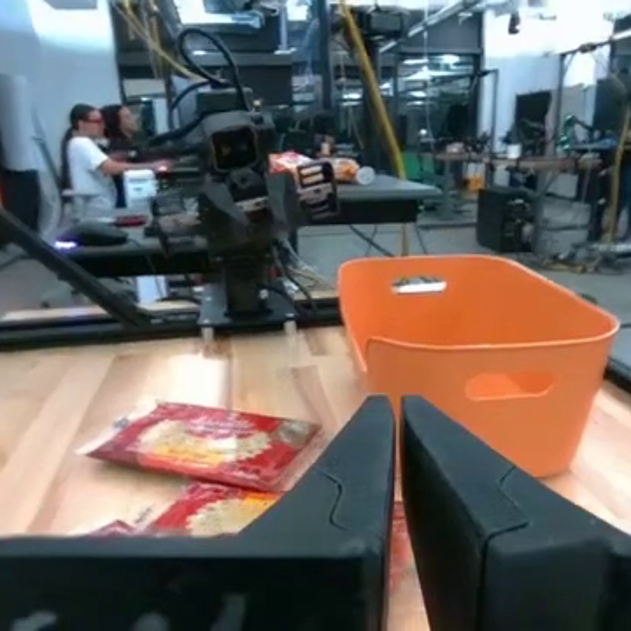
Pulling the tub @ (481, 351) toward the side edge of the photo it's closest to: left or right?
Right
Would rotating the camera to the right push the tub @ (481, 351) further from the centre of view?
No
